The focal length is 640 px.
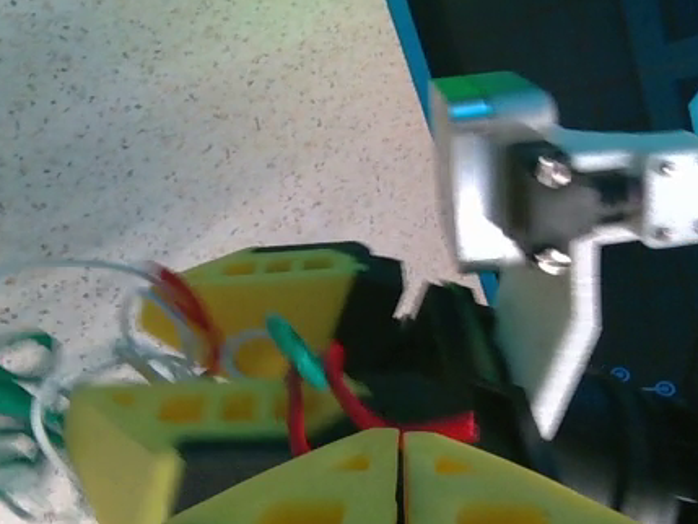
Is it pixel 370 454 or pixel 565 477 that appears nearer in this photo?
pixel 370 454

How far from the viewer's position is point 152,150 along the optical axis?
1.019ft

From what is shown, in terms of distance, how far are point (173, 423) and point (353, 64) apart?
37.3cm

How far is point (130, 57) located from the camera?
306mm

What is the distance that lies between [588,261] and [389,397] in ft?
0.168

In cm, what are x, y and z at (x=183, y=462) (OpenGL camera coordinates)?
(-3.0, -3.6, -11.9)

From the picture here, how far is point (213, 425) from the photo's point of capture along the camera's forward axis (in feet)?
0.429

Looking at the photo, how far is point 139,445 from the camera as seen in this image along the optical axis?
12.3 cm

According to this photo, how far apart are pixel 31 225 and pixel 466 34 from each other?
40.8 cm

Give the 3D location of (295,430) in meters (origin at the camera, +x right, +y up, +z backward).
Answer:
(-0.010, -0.033, -0.126)

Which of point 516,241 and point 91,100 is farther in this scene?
point 91,100

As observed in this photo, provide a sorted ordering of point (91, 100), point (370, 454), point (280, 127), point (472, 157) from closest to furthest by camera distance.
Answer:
point (370, 454)
point (472, 157)
point (91, 100)
point (280, 127)

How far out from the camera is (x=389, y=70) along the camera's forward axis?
1.640ft

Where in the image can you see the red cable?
(296, 415)

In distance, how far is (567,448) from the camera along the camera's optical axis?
6.22 inches

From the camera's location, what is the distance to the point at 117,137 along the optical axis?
29.6 centimetres

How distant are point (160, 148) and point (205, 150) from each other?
0.096 ft

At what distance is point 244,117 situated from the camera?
0.362 m
